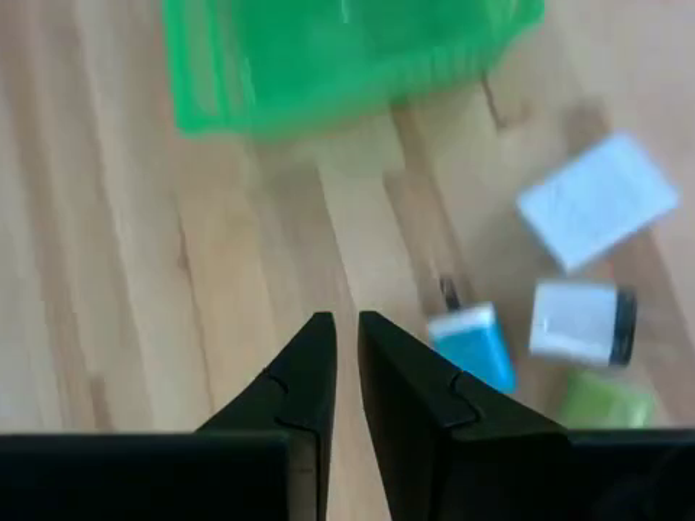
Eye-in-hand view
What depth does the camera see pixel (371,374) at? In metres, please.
0.093 metres

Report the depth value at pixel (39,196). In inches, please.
11.7 inches

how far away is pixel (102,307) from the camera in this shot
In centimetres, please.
27.9 centimetres

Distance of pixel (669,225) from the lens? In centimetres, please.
20.0 centimetres

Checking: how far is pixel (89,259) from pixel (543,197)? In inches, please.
10.2 inches

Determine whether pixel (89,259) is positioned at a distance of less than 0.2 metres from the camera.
no

